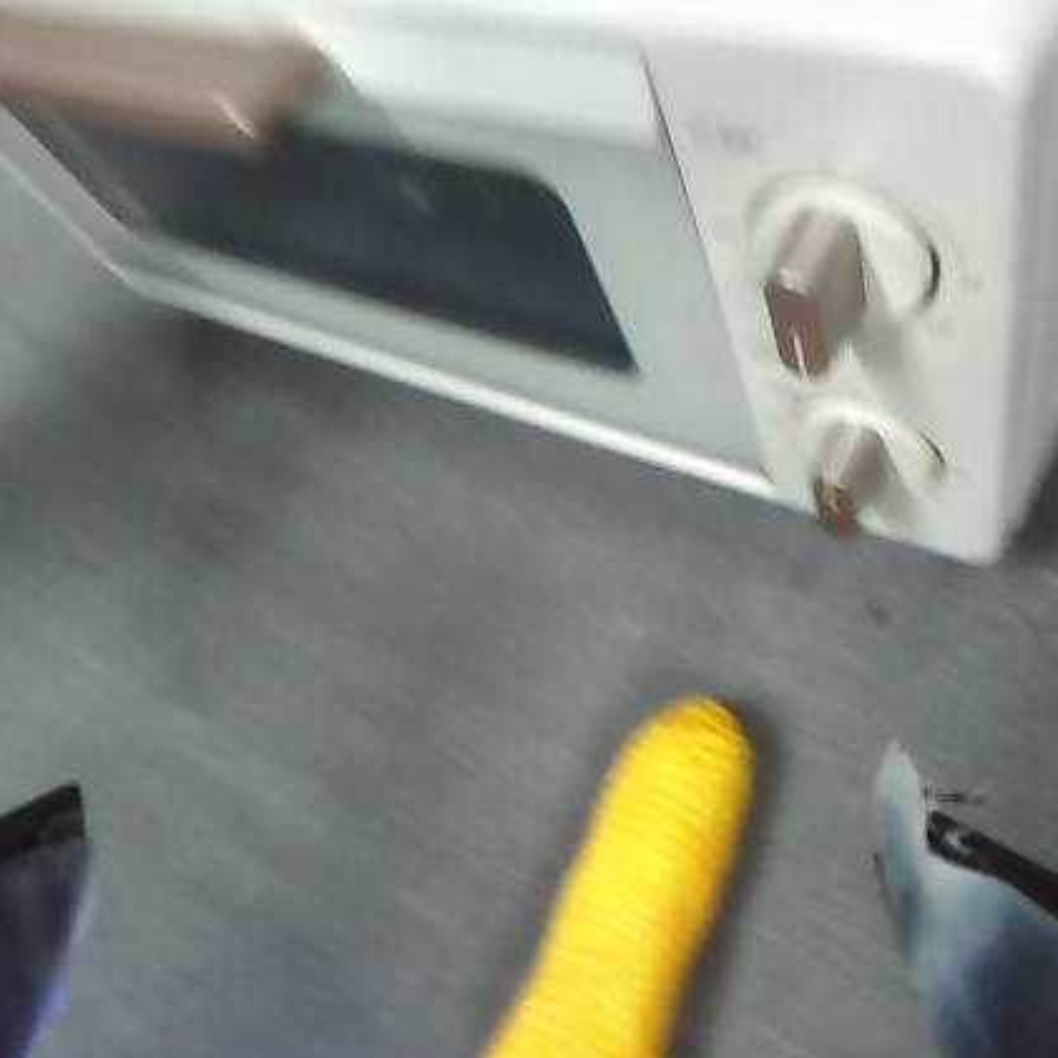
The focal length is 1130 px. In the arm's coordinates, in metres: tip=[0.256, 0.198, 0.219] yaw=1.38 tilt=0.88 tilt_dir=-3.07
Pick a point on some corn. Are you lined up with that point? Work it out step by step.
Corn: at (639, 918)
Where the gripper would land if it went straight down: (711, 1024)
Error right in the image ≈ -0.014 m
Error up in the image ≈ 0.025 m
Image right, in the arm's axes = (cos(yaw), sin(yaw)) = (cos(1.38), sin(1.38)) = (0.190, 0.982)
Image up, in the arm's axes = (-sin(yaw), cos(yaw)) = (-0.982, 0.190)
Move = error right × image right + error up × image up = -0.014 × (0.190, 0.982) + 0.025 × (-0.982, 0.190) = (-0.027, -0.009) m
Goal = tip + move = (0.256, 0.198) + (-0.027, -0.009) = (0.229, 0.189) m
Length of the move = √((-0.027)² + (-0.009)²) = 0.028 m
Lined up (within 0.02 m)? 0.028 ≥ 0.02, so no
